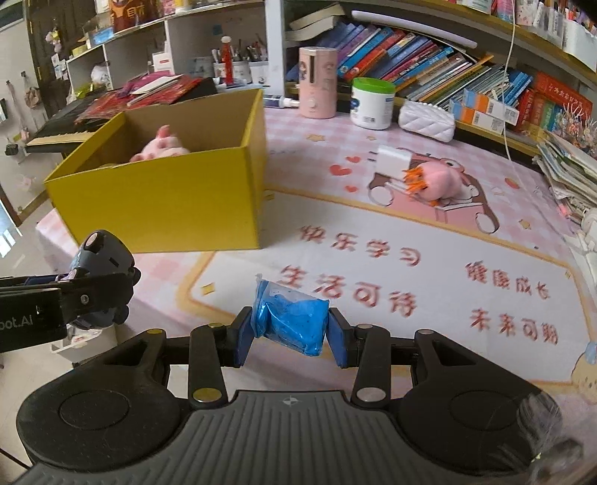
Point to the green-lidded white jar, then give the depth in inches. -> (371, 103), 19.5 inches
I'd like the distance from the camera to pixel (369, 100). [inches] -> ~19.4 inches
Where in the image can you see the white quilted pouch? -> (425, 121)
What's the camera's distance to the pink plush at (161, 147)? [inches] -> ~13.7 inches
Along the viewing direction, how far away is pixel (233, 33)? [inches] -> ~32.0 inches
